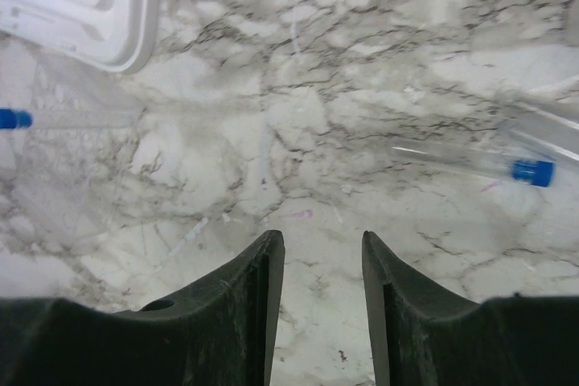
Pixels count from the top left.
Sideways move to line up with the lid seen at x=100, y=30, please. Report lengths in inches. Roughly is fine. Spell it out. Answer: Seven inches to the left.
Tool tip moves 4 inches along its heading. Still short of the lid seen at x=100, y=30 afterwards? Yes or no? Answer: Yes.
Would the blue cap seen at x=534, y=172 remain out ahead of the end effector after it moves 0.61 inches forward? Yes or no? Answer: Yes.
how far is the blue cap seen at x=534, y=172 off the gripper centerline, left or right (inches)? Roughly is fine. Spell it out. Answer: Four inches to the right.
